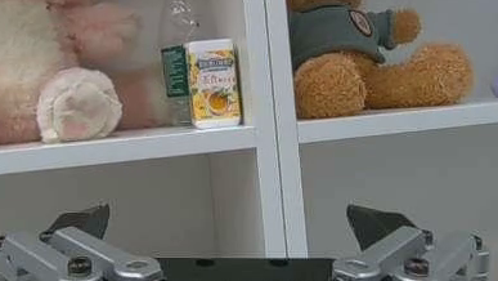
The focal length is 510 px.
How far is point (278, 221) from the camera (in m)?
0.430
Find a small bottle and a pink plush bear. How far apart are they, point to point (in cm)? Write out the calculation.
Small bottle: at (212, 59), depth ≈ 45.4 cm
Pink plush bear: at (0, 79), depth ≈ 47.4 cm
Difference across the image ≈ 20.1 cm
Depth difference = 47.4 - 45.4 = 2.0 cm
Total distance = √(difference across the image² + depth difference²) = √(20.1² + 2.0²) = 20.2 cm
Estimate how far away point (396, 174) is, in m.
0.709
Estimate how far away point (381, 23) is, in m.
0.601
